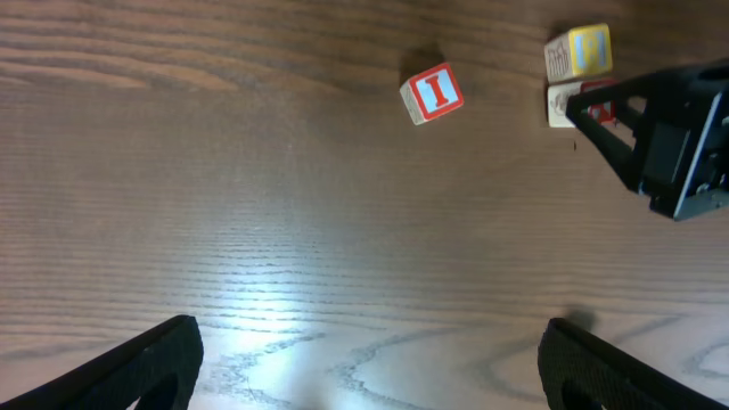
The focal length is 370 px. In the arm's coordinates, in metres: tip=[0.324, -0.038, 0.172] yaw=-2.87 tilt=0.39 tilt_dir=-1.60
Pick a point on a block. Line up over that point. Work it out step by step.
Block: pixel (431, 95)
Going straight down, the gripper lands at: (336, 229)
Error right in the image: about 0.060 m
Error up in the image: about 0.094 m
Image right, in the arm's axes = (cos(yaw), sin(yaw)) = (cos(-2.87), sin(-2.87)) = (-0.963, -0.268)
Image up, in the arm's axes = (-sin(yaw), cos(yaw)) = (0.268, -0.963)
Move = error right * image right + error up * image up = 0.060 * (-0.963, -0.268) + 0.094 * (0.268, -0.963) = (-0.033, -0.107) m
Goal = tip + move = (0.324, -0.038) + (-0.033, -0.107) = (0.291, -0.145) m
Length of the move = sqrt((-0.033)^2 + (-0.107)^2) = 0.112 m
Lined up already (within 0.02 m)? 0.112 >= 0.02, so no
